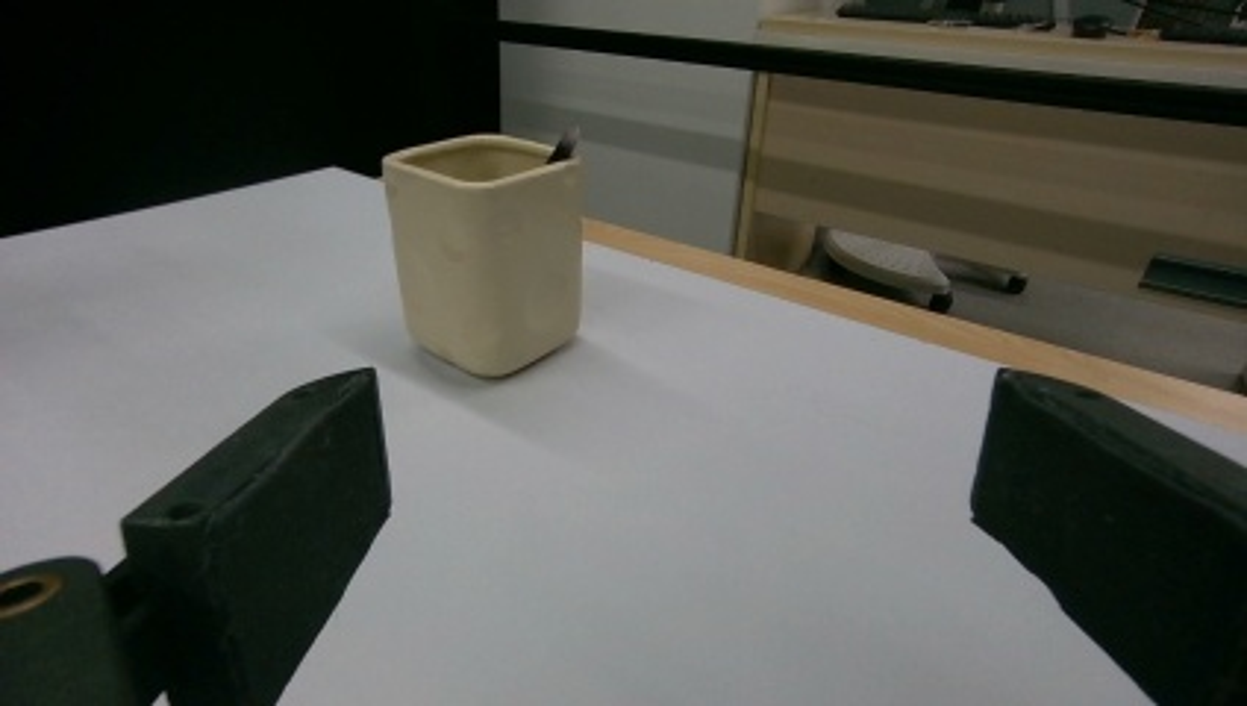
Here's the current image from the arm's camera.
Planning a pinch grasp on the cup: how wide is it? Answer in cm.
10 centimeters.

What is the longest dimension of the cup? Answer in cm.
13 centimeters.

